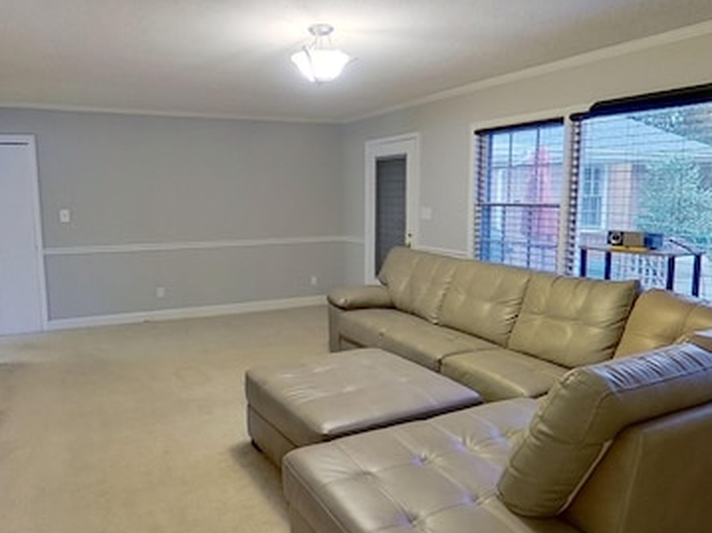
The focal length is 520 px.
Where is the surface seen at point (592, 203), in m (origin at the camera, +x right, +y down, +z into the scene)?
(1.62, -0.45, 3.96)

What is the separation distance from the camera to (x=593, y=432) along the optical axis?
1418mm

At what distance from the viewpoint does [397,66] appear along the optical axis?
3804 mm

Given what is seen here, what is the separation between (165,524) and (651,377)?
184cm

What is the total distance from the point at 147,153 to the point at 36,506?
3890 mm

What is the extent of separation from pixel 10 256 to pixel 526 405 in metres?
4.78

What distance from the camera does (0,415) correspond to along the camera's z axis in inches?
118

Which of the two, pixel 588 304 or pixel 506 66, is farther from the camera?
pixel 506 66

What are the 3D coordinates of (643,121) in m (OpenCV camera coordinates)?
(1.78, -0.92, 3.59)

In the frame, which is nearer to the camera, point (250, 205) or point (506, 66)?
point (506, 66)

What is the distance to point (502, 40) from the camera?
129 inches

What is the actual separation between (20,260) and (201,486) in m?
3.69

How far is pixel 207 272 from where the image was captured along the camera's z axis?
5758 mm

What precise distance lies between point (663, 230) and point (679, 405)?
93.4 inches

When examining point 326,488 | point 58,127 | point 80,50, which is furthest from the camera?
point 58,127

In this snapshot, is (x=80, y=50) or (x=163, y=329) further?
(x=163, y=329)

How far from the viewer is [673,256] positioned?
3.36 m

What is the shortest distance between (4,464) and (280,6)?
267 centimetres

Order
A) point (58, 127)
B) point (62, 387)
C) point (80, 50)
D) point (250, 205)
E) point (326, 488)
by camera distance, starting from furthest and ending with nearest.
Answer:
point (250, 205) → point (58, 127) → point (62, 387) → point (80, 50) → point (326, 488)

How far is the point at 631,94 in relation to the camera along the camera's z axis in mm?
3551

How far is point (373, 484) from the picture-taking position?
5.44ft

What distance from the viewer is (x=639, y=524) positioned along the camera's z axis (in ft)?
4.92

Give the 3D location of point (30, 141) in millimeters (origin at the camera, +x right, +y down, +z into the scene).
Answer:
(-3161, -1208, 4646)
